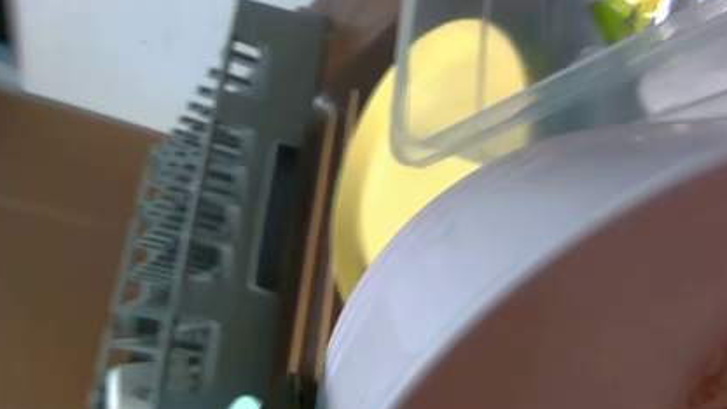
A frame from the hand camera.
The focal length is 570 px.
**Question:** Depth of the point at (670, 236) from the viewer? Round it.
**Answer:** The camera is 11 cm from the point at (670, 236).

**Question:** For this photo, is the point at (448, 404) or the point at (366, 390) closer to the camera?
**Answer:** That would be the point at (366, 390).

**Question:** Report the depth value at the point at (130, 34). Round it.
**Answer:** The camera is 81 cm from the point at (130, 34).

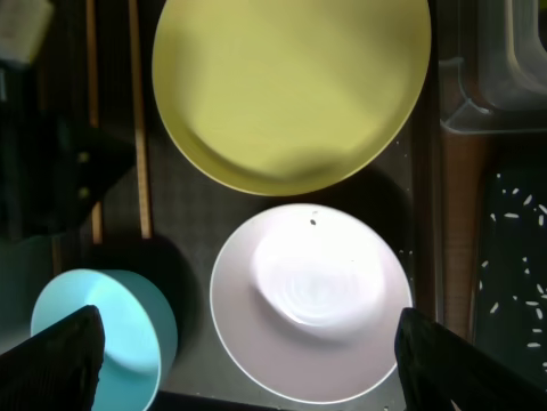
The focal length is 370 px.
**Question:** Depth of the point at (212, 259) from the viewer? Round it.
**Answer:** The camera is 28 cm from the point at (212, 259).

**Question:** For this photo, is the point at (149, 71) or the point at (443, 315) closer to the camera?
**Answer:** That would be the point at (443, 315).

**Question:** Report the depth value at the point at (377, 295). Round it.
**Answer:** The camera is 25 cm from the point at (377, 295).

